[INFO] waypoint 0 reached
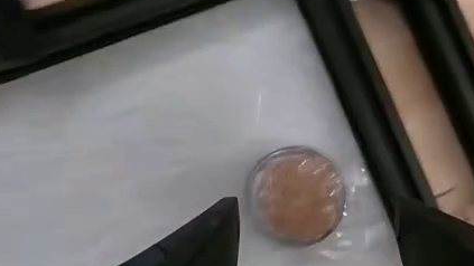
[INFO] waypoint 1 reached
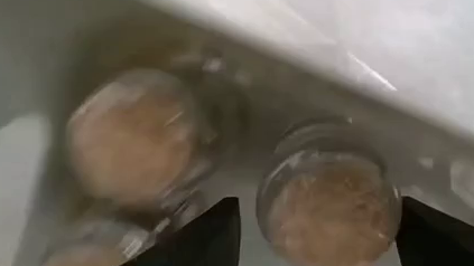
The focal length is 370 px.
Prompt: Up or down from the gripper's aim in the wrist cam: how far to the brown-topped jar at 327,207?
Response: Up: 1.1 centimetres

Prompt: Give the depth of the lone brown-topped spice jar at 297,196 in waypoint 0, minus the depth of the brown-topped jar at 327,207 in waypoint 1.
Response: 5.8 centimetres

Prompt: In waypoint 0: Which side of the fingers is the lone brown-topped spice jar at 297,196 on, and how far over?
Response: Left: 0.6 centimetres

